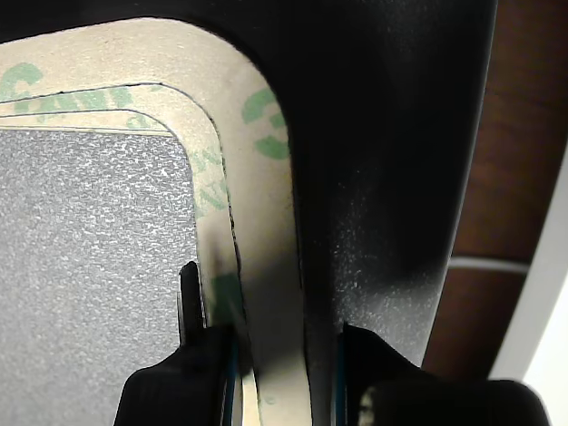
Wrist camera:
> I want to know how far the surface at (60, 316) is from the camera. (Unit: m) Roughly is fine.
Approx. 0.15 m
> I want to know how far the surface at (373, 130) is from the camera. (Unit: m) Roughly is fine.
Approx. 0.12 m
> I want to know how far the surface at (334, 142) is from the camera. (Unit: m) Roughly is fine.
Approx. 0.12 m
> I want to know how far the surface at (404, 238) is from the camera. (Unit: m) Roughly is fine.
Approx. 0.13 m
